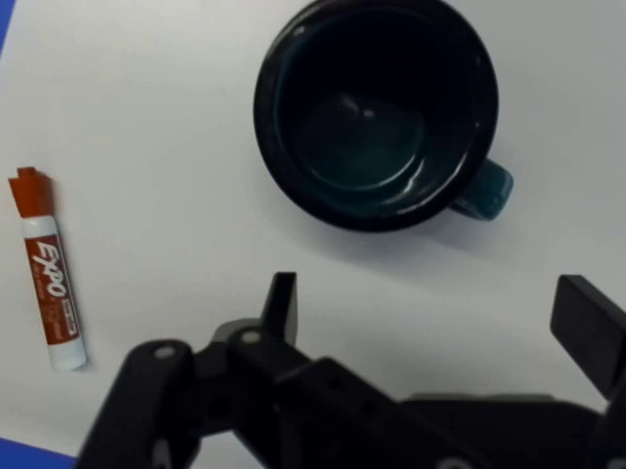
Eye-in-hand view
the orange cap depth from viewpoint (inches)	10.6
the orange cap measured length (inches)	1.1
